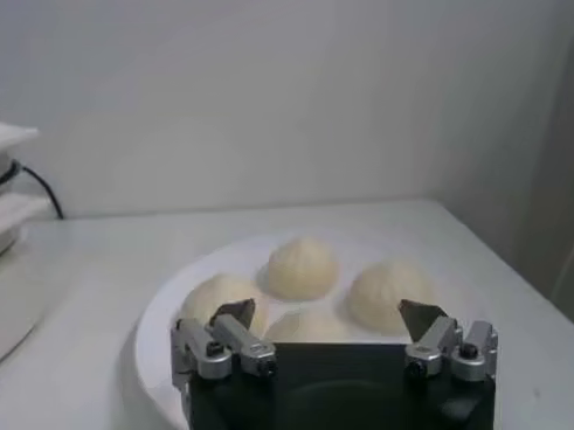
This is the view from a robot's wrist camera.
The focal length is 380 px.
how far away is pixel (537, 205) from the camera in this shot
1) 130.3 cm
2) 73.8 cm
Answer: 2
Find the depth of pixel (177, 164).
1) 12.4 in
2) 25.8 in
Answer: 2
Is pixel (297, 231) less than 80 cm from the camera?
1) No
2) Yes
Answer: 2
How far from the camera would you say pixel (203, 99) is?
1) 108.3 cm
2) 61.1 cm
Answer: 2
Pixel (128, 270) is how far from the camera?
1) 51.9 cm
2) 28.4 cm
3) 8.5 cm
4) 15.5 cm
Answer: 1
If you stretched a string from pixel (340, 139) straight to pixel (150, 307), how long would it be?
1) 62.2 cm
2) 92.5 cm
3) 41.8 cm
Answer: 3
